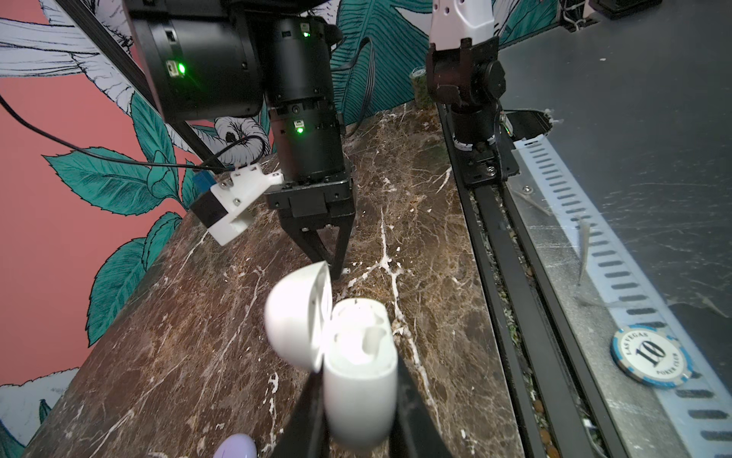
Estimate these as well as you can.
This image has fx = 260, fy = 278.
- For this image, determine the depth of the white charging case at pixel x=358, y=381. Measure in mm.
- I'd say 62 mm.
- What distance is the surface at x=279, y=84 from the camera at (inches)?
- The surface at x=279, y=84 sits about 7.3 in away.
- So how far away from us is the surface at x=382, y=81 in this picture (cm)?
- It's roughly 66.6 cm from the lens.
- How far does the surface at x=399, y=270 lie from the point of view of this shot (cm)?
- The surface at x=399, y=270 sits about 33.5 cm away.
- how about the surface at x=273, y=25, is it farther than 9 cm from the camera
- yes
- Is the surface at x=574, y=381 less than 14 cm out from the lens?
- no
